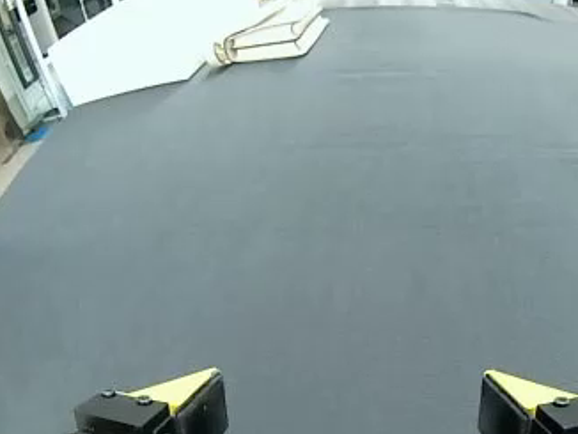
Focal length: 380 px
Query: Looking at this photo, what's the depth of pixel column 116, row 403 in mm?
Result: 78 millimetres
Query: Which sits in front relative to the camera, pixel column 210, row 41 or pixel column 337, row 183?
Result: Pixel column 337, row 183
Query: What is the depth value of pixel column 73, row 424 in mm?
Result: 223 millimetres
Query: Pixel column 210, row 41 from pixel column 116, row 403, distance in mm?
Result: 687 millimetres
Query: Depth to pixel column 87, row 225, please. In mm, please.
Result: 384 millimetres
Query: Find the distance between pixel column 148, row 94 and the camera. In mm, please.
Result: 613 millimetres
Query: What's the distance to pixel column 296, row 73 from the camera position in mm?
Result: 536 millimetres
